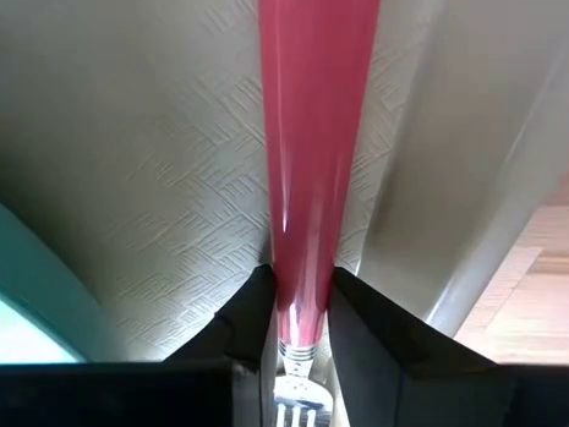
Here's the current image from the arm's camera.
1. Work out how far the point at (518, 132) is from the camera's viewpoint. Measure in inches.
Depth: 3.6 inches.
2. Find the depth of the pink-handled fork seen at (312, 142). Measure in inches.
Looks like 3.2 inches.
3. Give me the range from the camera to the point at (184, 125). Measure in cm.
About 8.5 centimetres from the camera.
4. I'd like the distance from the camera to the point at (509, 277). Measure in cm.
Maybe 12.3 centimetres.
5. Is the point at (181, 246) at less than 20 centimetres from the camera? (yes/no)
Yes.
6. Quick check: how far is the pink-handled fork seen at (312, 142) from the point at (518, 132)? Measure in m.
Straight line: 0.048 metres.
